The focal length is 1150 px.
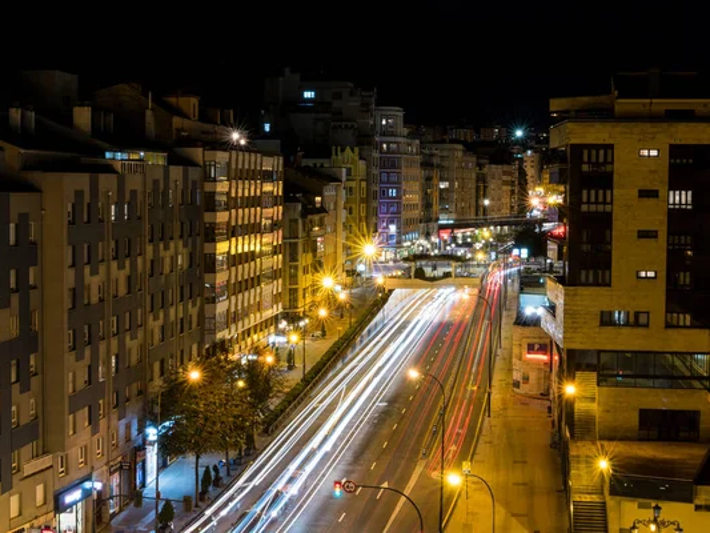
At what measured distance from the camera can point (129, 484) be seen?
5877 centimetres

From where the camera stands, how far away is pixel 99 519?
54081 mm

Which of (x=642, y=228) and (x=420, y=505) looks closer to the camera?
(x=420, y=505)

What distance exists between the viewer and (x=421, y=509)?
182 feet

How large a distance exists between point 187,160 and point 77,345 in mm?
23865

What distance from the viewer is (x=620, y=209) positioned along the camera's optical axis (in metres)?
66.4

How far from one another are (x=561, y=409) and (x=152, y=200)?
2738 cm

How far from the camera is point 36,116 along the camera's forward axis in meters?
60.7

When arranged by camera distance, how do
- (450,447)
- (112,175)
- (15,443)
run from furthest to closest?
(450,447) → (112,175) → (15,443)

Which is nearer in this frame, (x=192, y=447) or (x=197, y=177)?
(x=192, y=447)

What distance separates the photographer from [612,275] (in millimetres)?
66533

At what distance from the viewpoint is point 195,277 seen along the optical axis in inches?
2872

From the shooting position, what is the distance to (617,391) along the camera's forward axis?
65220mm

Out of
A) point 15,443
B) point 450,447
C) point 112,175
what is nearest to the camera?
point 15,443

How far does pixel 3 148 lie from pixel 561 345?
1323 inches

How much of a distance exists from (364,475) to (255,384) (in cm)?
965

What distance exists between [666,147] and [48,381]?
36.3 meters

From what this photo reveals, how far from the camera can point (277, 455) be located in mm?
65036

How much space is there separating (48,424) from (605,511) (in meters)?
27.0

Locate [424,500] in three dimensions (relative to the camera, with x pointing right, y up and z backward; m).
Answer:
(3.41, -11.52, -56.87)

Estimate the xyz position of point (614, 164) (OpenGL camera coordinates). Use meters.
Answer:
(14.90, 5.84, -66.28)

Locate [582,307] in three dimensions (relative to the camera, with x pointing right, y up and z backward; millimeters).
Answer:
(13113, -2339, -66522)
